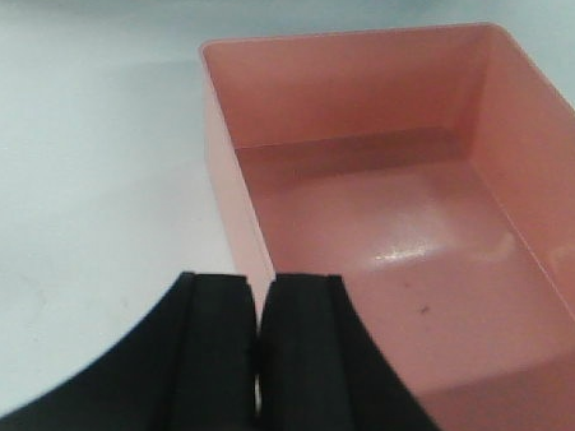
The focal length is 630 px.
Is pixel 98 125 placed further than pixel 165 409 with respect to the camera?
Yes

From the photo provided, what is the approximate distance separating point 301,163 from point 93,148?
0.16m

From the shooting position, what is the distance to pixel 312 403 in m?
0.08

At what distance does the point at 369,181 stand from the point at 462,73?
0.350 ft

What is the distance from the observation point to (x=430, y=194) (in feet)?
1.60

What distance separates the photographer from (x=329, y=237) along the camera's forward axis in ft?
1.47

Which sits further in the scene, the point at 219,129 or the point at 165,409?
the point at 219,129

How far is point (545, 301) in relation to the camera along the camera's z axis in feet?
1.44

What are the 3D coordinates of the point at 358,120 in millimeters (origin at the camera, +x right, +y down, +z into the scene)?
(56, -74, 493)

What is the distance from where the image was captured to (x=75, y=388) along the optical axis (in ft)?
0.25

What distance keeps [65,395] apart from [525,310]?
406 mm

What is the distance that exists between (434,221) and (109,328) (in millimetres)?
245

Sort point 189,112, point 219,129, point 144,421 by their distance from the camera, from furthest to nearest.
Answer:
1. point 189,112
2. point 219,129
3. point 144,421

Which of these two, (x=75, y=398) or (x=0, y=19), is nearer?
(x=75, y=398)

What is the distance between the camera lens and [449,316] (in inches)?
16.68

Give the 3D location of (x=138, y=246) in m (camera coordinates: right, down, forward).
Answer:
(-0.100, 0.021, 0.417)

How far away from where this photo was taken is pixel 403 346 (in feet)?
1.32

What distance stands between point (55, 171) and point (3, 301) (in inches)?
4.25

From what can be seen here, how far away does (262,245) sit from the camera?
30.4cm

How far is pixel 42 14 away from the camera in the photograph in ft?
1.80

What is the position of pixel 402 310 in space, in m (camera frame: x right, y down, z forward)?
(0.074, 0.061, 0.420)

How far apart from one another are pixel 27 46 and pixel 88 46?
5.0cm

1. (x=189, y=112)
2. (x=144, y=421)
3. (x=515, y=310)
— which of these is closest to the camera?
(x=144, y=421)
